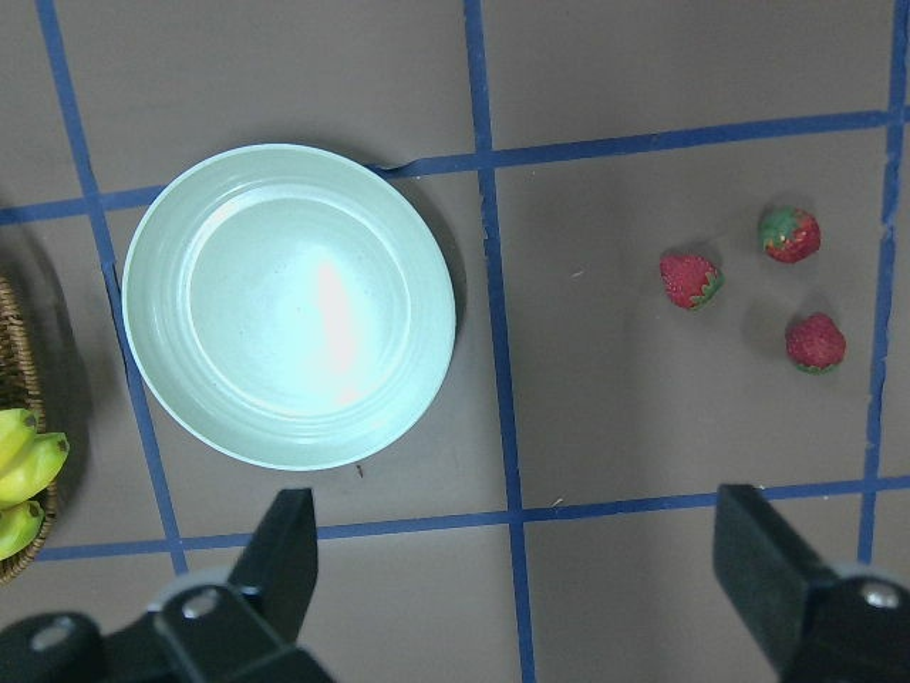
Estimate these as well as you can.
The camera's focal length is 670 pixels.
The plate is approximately 7.7 inches in width.
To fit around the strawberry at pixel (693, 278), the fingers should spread 1.3 inches.
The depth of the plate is 16.1 inches.
